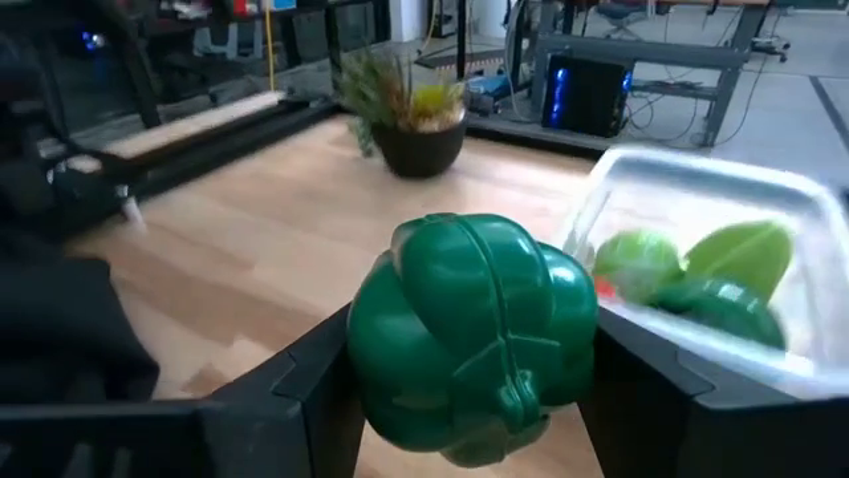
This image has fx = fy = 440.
Input: Would the green toy pepper located at (475, 304) make it through a 1 inch-wide passage?
Output: no
Input: How far off is the green toy pepper located at (475, 304) from whoever took this picture in inches?
Output: ~2.6 inches
